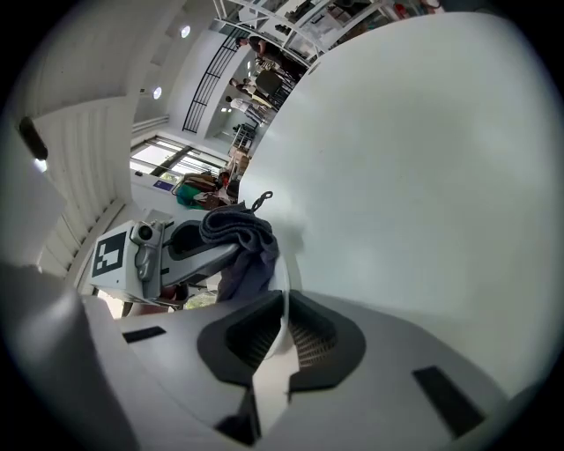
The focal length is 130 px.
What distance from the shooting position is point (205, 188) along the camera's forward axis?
2.811 m

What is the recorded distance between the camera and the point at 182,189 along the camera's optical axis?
8.270ft

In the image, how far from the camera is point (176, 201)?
103.76 inches

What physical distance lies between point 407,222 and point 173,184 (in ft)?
13.988

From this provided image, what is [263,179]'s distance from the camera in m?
0.335

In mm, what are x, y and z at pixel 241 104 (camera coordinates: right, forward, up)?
(-1665, 4059, 4810)

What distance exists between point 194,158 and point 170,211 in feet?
12.714

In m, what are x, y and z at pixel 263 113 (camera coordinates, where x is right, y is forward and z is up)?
(-0.841, 4.605, 4.750)

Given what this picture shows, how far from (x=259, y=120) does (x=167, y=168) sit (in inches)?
159.80

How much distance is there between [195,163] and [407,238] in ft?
21.230

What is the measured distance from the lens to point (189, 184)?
2.619 m

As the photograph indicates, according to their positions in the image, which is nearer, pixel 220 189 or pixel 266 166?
pixel 266 166

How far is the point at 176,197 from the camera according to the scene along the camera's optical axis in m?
2.684

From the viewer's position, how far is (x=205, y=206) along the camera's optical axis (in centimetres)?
275.7

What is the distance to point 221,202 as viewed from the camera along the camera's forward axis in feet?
9.561

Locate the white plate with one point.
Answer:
(286, 305)
